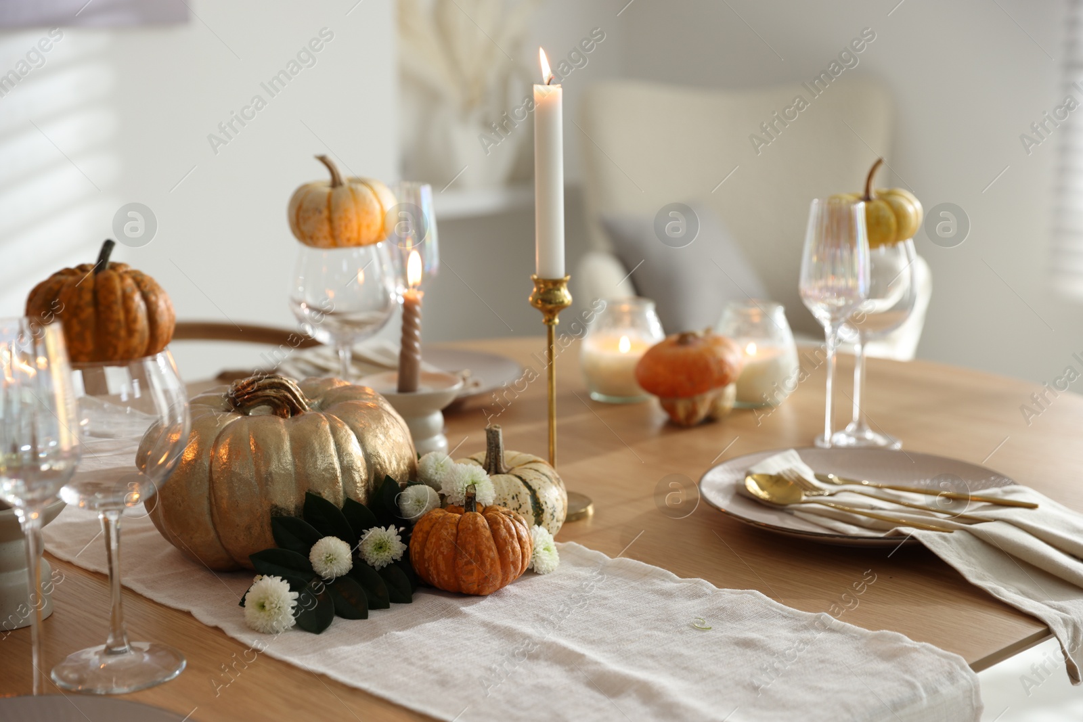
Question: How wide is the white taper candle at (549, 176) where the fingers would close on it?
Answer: approx. 0.02 metres

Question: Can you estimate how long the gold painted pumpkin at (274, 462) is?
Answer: approx. 0.19 metres

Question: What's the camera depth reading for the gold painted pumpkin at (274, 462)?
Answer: approx. 1.15 metres

